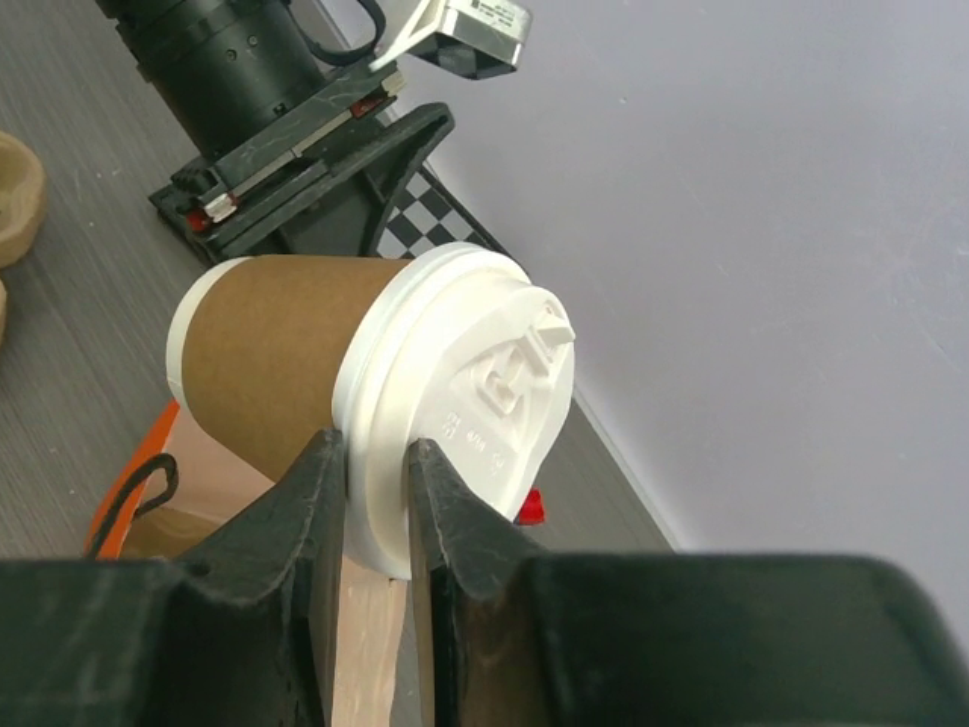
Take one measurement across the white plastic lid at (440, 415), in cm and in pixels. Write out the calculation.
Physical size ≈ 8.1 cm
Endpoints: (366, 564), (516, 265)
Apparent size = sqrt((516 - 366)^2 + (564 - 265)^2) = 335 px
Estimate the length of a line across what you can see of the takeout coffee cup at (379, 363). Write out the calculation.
Physical size ≈ 10.6 cm
Endpoints: (255, 257), (528, 490)
Apparent size = sqrt((528 - 255)^2 + (490 - 257)^2) = 359 px
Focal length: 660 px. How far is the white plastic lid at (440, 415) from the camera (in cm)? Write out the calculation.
Distance = focal length * physical size / apparent size = 660 * 8.1 / 335 = 16.0 cm
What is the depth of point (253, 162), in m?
0.226
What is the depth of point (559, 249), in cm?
76.2
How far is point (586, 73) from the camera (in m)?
0.670
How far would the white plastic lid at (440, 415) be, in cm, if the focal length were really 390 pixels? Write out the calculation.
Distance = focal length * physical size / apparent size = 390 * 8.1 / 335 = 9.4 cm
